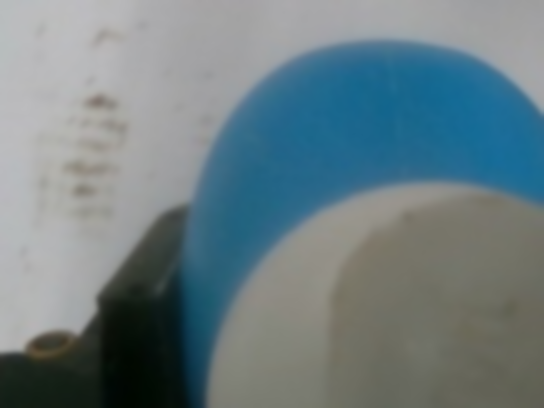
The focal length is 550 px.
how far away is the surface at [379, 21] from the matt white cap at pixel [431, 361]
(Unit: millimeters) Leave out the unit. 240
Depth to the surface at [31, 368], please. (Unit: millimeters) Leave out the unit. 70
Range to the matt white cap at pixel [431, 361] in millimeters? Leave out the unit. 56
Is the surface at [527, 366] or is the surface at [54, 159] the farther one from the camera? surface at [54, 159]
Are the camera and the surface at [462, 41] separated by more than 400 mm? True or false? False
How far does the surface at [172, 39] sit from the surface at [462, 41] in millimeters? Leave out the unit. 144
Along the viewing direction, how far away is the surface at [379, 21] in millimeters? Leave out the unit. 268
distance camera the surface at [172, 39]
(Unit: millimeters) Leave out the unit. 278
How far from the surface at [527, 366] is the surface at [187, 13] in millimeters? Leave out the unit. 257
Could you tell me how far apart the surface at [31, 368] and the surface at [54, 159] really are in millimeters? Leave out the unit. 233
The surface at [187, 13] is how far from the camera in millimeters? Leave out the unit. 277
